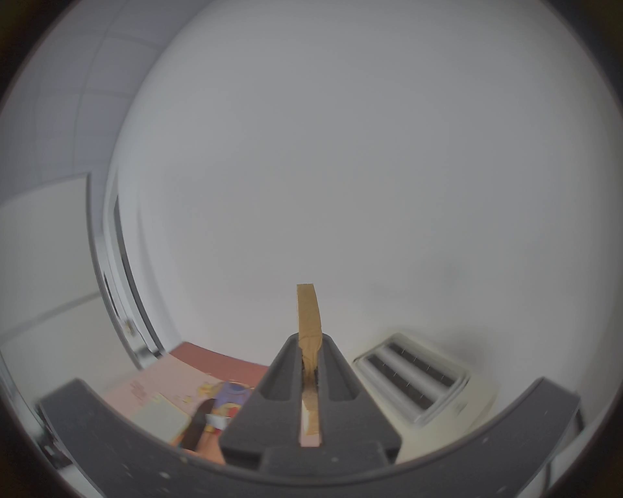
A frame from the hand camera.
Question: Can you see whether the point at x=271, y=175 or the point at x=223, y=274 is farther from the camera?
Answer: The point at x=223, y=274

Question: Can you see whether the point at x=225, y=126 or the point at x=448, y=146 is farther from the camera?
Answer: The point at x=225, y=126

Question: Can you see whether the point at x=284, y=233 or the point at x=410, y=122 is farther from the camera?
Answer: The point at x=284, y=233

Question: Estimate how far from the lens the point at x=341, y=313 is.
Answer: About 31.7 cm

